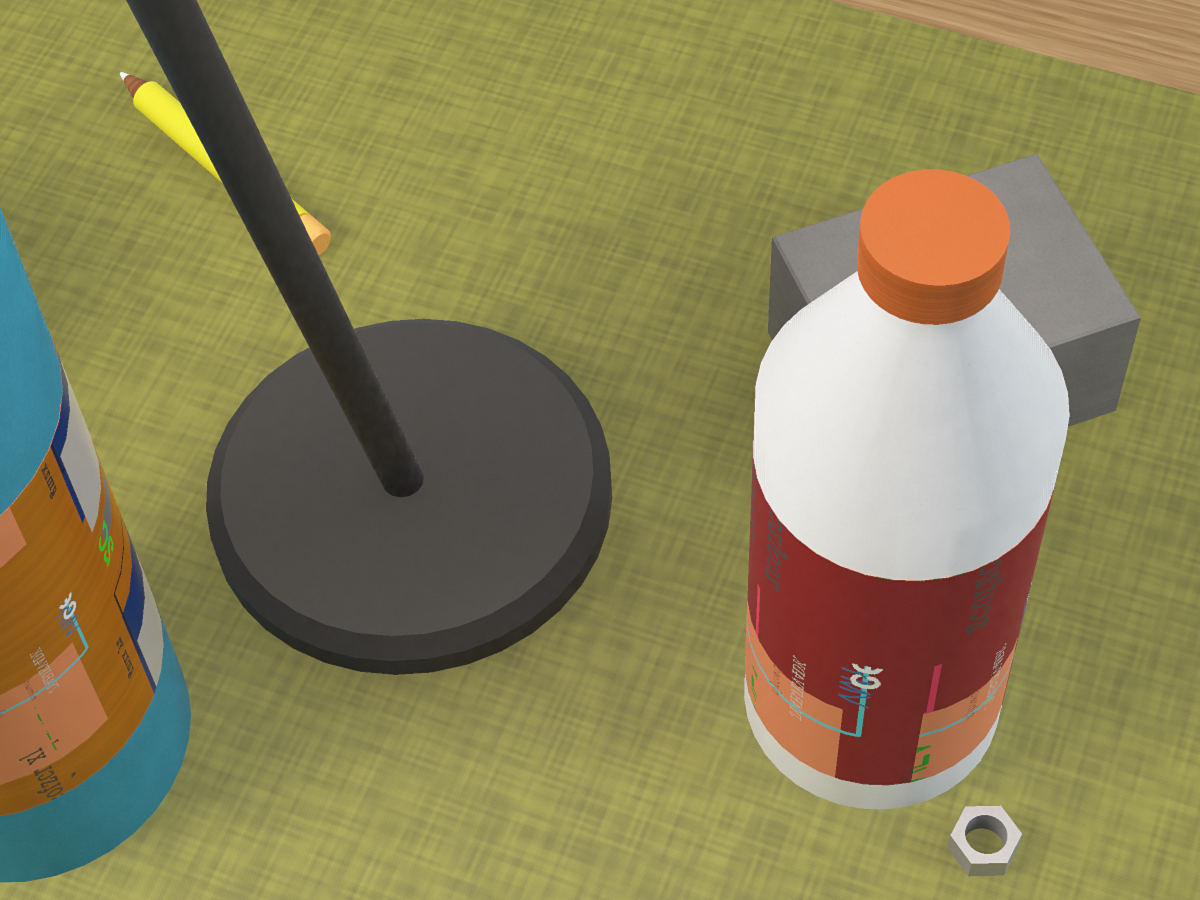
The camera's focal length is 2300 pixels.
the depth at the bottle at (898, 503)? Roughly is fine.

49 centimetres.

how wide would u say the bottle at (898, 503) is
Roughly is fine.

7 centimetres.

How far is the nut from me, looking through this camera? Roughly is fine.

60 centimetres.

